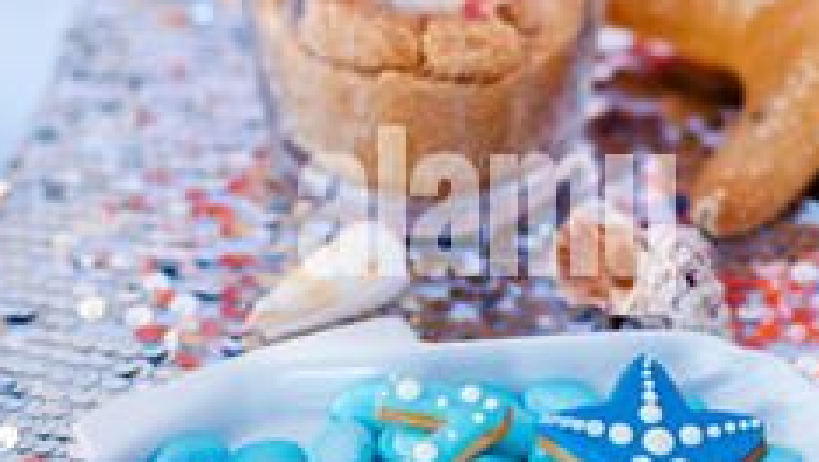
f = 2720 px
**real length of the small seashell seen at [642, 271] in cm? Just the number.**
5.7

